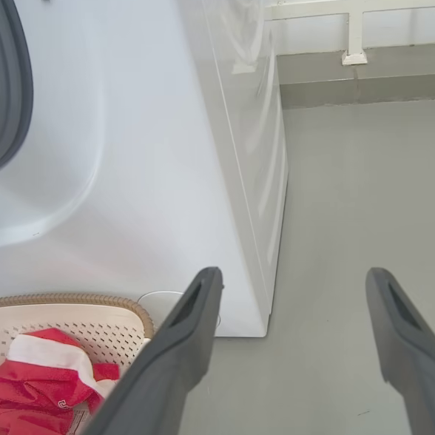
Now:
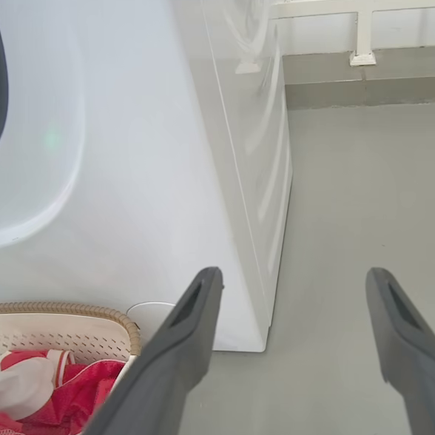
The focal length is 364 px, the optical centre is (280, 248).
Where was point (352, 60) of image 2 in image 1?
[344, 59]
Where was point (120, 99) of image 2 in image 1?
[137, 106]
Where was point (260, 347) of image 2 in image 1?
[262, 333]
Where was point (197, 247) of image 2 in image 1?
[201, 242]
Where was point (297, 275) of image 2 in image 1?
[295, 266]
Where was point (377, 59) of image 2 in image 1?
[368, 58]
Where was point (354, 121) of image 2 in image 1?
[347, 119]
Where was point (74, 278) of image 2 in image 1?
[89, 270]
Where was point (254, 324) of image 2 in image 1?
[256, 312]
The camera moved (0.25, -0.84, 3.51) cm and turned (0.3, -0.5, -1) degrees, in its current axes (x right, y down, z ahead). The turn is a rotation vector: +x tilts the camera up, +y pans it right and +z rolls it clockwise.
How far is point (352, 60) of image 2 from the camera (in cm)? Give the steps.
Same point in image 1: (344, 59)
Lens distortion: small
With the camera's turn undone = (344, 59) rotated by (-0.3, 0.5, 1) degrees = (350, 62)
Disparity in x = 350 - 352 = -2 px, too small to triangulate
Depth by eye: about 106.0 cm
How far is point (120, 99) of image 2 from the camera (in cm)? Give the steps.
Same point in image 1: (137, 106)
Lens distortion: small
With the camera's turn undone = (137, 106) rotated by (-0.3, 0.5, 1) degrees = (143, 106)
Disparity in x = 143 - 120 = 23 px
Pixels from centre = 143 - 280 = -137 px
Depth = (focal length * move right - pixels from centre * move ahead) / disparity = (364 * 0.25 - (-137) * 3.51) / 23 = (91 - (-480.87)) / 23 = 571.87 / 23 = 24.9 cm
